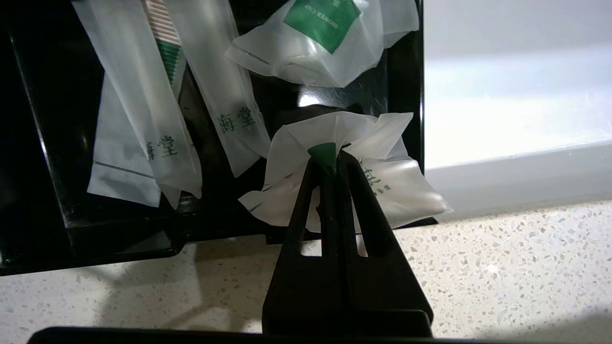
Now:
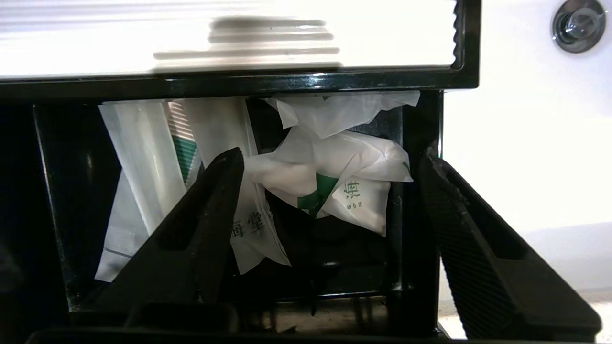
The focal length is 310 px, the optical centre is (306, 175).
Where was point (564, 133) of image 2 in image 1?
[547, 62]
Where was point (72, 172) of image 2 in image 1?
[53, 84]
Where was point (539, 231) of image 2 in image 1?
[522, 159]
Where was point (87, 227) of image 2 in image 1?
[74, 141]
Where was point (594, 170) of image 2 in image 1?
[575, 98]
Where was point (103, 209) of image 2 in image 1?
[90, 121]
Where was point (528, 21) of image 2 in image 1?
out of view
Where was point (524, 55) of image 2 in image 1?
out of view
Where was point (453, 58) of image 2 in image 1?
out of view
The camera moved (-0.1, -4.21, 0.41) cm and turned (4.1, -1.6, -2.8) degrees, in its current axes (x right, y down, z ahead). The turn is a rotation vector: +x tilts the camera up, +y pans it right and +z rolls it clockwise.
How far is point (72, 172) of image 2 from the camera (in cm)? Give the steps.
Match in image 1: (53, 84)
Lens distortion: small
Without the rotation = (53, 84) rotated by (-4.1, 1.6, 2.8) degrees = (76, 98)
Parallax in y = 98 - 172 = -74 px
Pixels from centre = 98 - 175 = -77 px
Depth = (focal length * move down - pixels from centre * move ahead) / parallax = (310 * (-4.21) - (-77) * 0.41) / (-74) = (-1305.1 - (-31.57)) / (-74) = -1273.53 / (-74) = 17.2 cm
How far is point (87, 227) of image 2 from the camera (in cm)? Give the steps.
Match in image 1: (74, 141)
Lens distortion: small
Without the rotation = (74, 141) rotated by (-4.1, 1.6, 2.8) degrees = (90, 153)
Parallax in y = 153 - 227 = -74 px
Pixels from centre = 153 - 175 = -22 px
Depth = (focal length * move down - pixels from centre * move ahead) / parallax = (310 * (-4.21) - (-22) * 0.41) / (-74) = (-1305.1 - (-9.02)) / (-74) = -1296.08 / (-74) = 17.5 cm
